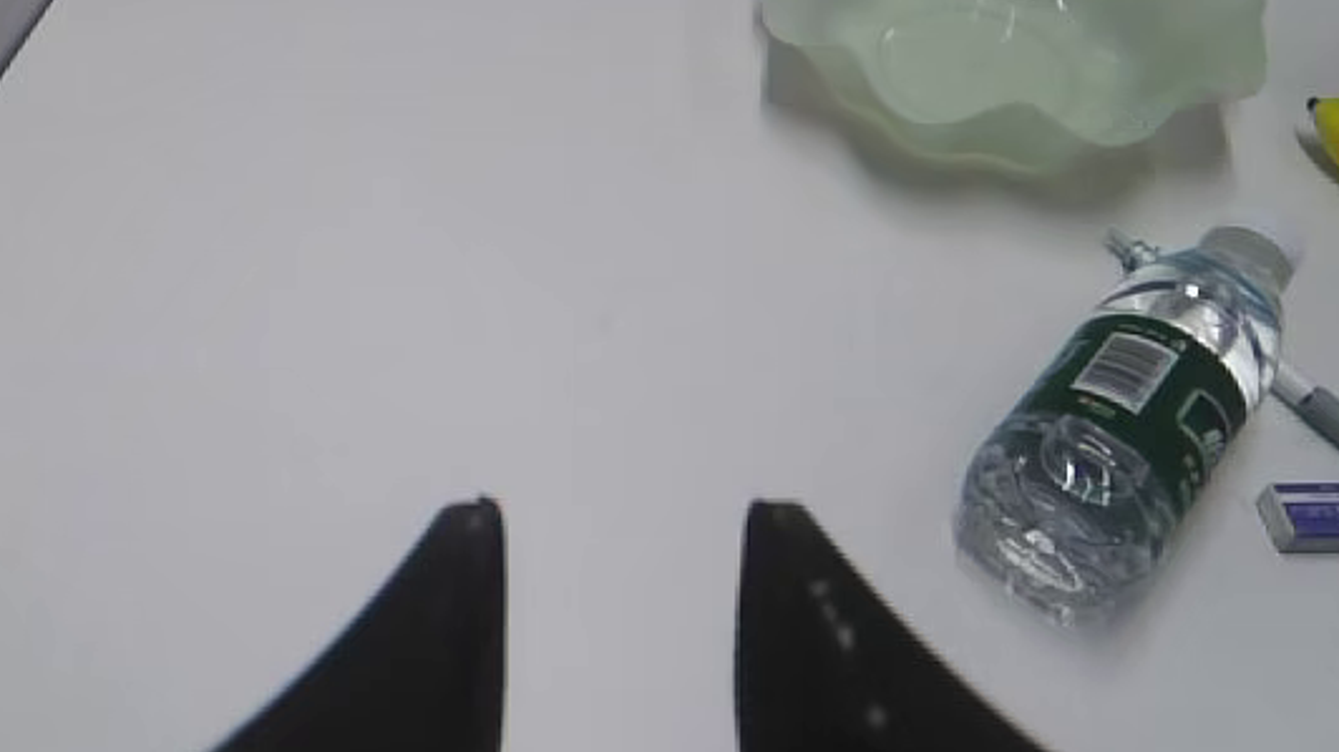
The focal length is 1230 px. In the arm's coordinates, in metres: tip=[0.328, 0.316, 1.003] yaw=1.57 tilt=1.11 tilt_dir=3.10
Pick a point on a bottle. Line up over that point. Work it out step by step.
Bottle: pixel (1118, 418)
Spot straight below the gripper: below the image
Gap right in the image ≈ 0.166 m
Gap up in the image ≈ 0.159 m
Image right, in the arm's axes = (cos(yaw), sin(yaw)) = (cos(1.57), sin(1.57)) = (0.001, 1.000)
Image up, in the arm's axes = (-sin(yaw), cos(yaw)) = (-1.000, 0.001)
Move = gap right * image right + gap up * image up = 0.166 * (0.001, 1.000) + 0.159 * (-1.000, 0.001) = (-0.159, 0.166) m
New position = tip + move = (0.328, 0.316) + (-0.159, 0.166) = (0.169, 0.482) m
Length of the move = sqrt((-0.159)^2 + 0.166^2) = 0.230 m
Already lined up (within 0.02 m)? 0.230 >= 0.02, so no
